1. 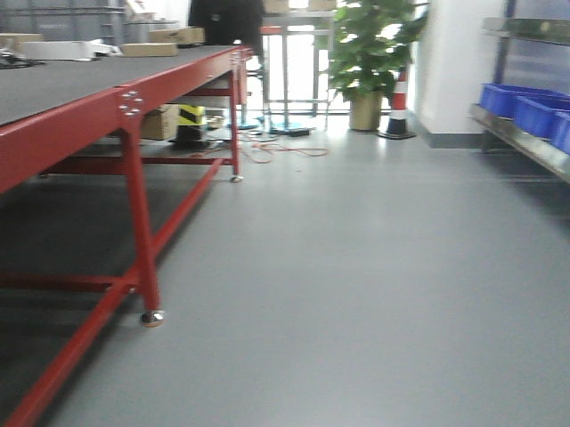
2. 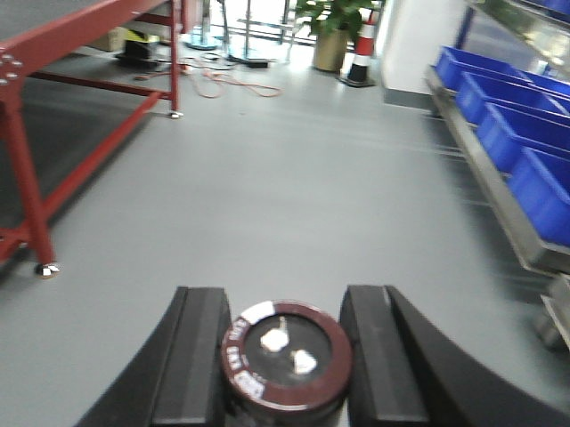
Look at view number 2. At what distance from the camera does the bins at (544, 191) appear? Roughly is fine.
That's 5 feet.
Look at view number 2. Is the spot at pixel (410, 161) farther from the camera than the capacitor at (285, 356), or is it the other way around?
It's the spot at pixel (410, 161).
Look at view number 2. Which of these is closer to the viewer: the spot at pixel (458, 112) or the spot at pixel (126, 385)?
The spot at pixel (126, 385), I think.
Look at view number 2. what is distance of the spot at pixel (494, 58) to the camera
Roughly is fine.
The depth is 9 feet.
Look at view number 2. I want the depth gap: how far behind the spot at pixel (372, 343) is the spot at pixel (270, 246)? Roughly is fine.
Approximately 5 feet.
